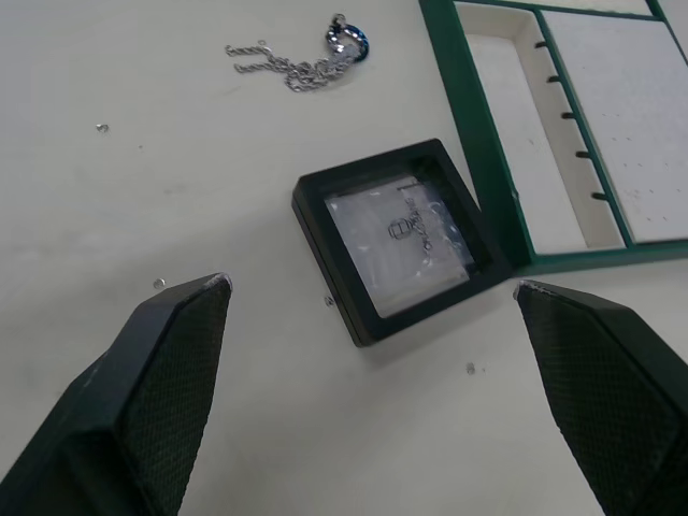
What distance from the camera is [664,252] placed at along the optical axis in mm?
195

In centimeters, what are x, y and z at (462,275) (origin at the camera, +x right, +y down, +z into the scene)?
(5.0, 0.8, 17.6)

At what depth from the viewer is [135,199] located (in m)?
0.161

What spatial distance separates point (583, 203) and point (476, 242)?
2.86 inches

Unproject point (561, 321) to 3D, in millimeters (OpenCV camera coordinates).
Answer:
(44, 13, 84)

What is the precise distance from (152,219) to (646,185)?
22.7 centimetres

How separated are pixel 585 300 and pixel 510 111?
0.166 metres

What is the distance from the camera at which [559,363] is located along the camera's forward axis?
0.085 meters

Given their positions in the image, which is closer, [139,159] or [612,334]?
[612,334]

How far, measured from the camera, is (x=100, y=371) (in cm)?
6.1

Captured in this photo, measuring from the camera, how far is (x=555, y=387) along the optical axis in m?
0.087

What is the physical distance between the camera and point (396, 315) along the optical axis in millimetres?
151

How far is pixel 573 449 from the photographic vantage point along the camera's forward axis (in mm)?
81

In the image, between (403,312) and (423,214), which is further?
(423,214)

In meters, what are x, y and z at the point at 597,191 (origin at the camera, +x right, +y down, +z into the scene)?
(0.123, -0.031, 0.201)

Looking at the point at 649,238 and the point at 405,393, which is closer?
the point at 405,393

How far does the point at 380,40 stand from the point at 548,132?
100mm

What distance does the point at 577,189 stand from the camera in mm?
207

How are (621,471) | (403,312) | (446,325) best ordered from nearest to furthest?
1. (621,471)
2. (403,312)
3. (446,325)

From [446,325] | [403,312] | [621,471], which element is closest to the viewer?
[621,471]

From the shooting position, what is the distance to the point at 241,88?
0.620 feet

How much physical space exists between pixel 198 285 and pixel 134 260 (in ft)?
0.258

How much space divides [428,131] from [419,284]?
0.081 meters
